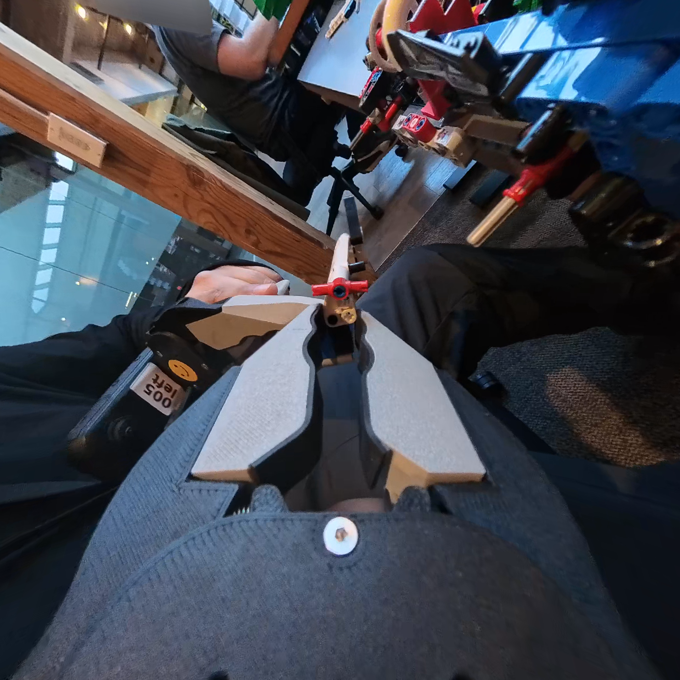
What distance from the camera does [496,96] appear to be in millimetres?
62

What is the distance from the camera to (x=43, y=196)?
3.08m

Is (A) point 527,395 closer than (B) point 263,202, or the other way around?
(A) point 527,395

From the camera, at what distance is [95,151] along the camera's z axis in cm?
78.5

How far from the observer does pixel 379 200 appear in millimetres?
1583

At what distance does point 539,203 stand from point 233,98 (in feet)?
4.03

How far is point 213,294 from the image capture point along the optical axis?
0.22 metres

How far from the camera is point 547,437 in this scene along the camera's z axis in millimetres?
636

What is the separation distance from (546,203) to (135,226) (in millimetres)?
4223

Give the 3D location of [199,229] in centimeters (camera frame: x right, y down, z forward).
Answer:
(-192.2, -151.5, 390.5)

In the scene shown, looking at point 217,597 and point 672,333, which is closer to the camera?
point 217,597

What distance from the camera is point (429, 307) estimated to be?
1.219ft

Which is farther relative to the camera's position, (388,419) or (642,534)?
(642,534)

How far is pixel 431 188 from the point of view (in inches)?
48.92

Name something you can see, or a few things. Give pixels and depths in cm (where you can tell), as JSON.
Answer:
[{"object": "wooden beam", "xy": [176, 173], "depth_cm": 89.6}, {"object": "seated person", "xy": [250, 84], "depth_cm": 116.0}, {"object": "grey table", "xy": [338, 62]}, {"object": "glass pane", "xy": [84, 243]}]

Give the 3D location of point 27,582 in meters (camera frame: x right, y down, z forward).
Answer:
(-0.196, 0.152, 0.179)

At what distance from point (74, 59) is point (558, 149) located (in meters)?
6.51

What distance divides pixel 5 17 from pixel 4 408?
216.61 inches
